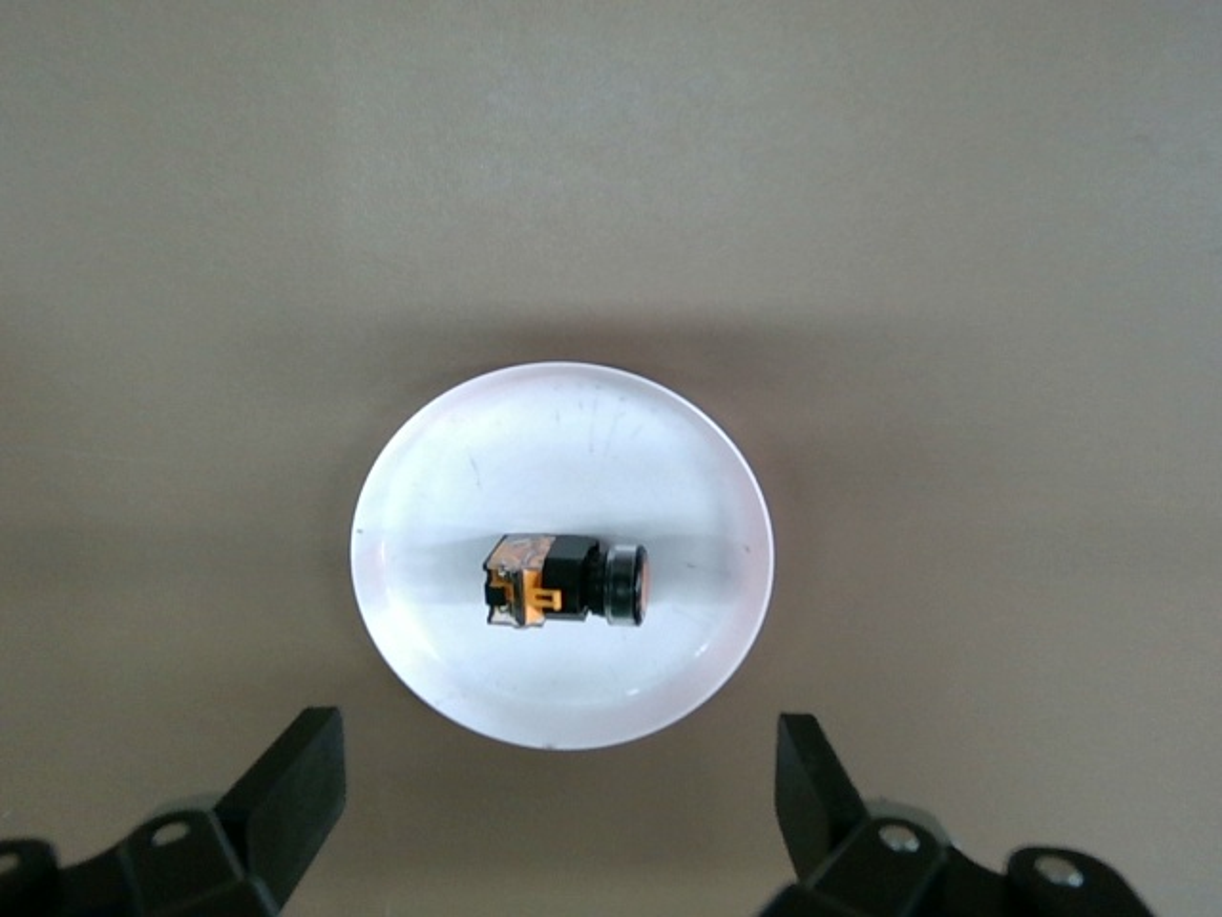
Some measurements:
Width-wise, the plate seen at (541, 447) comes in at 19 cm.
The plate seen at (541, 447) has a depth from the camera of 33 cm.
